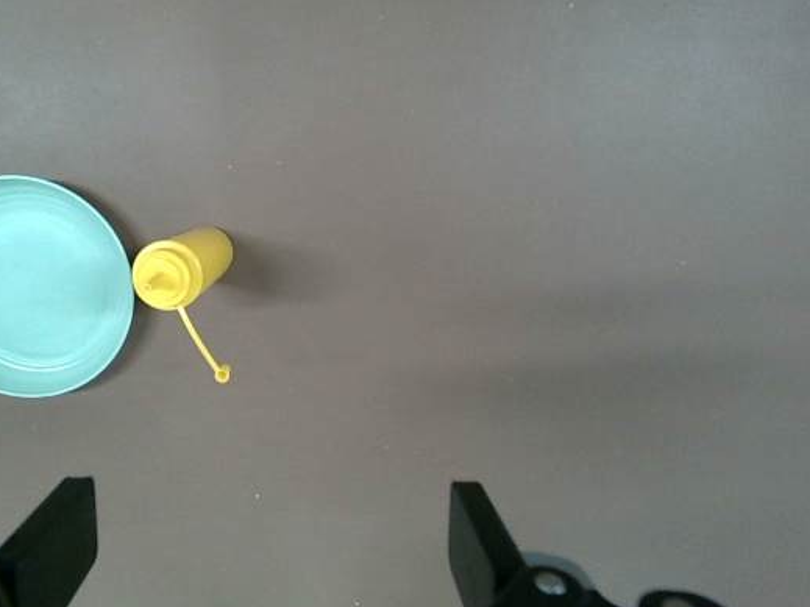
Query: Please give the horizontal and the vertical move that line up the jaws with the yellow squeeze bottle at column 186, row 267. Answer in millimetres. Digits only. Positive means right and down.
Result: [-71, -37]
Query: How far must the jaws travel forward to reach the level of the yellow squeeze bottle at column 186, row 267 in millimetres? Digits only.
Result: 233
